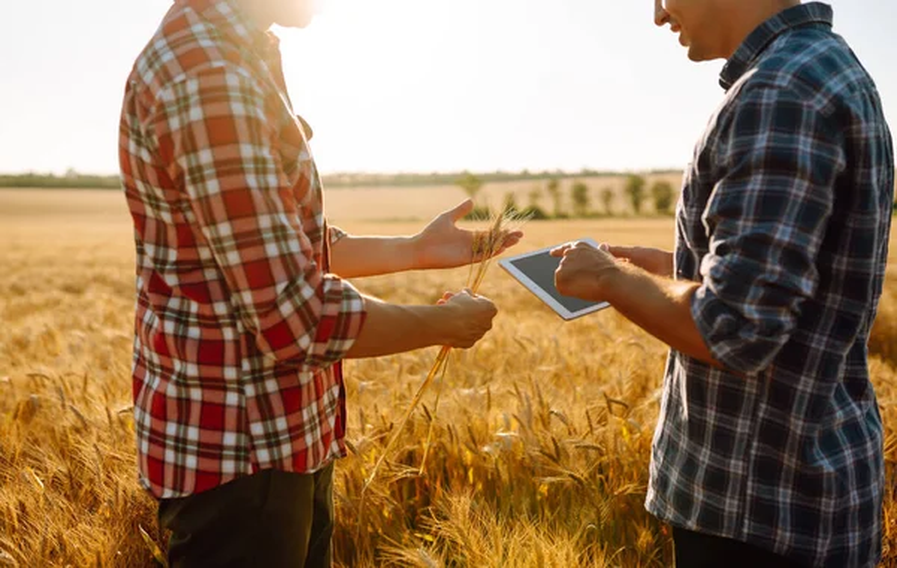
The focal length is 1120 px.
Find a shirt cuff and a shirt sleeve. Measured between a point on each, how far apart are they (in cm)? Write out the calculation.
Shirt cuff: pixel (337, 323), depth ~ 126.7 cm
Shirt sleeve: pixel (253, 217), depth ~ 121.8 cm
Offset across the image ~ 14.6 cm
Depth offset = 126.7 - 121.8 = 4.9 cm
Distance = sqrt(offset across the image**2 + depth offset**2) = sqrt(14.6**2 + 4.9**2) = 15.4 cm
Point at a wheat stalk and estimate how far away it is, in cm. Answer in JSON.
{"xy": [476, 280], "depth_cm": 170.7}
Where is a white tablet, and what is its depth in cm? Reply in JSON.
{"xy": [544, 281], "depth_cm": 163.2}
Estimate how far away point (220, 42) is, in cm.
124.6
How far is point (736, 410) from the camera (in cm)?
132.6
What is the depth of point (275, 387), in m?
1.311
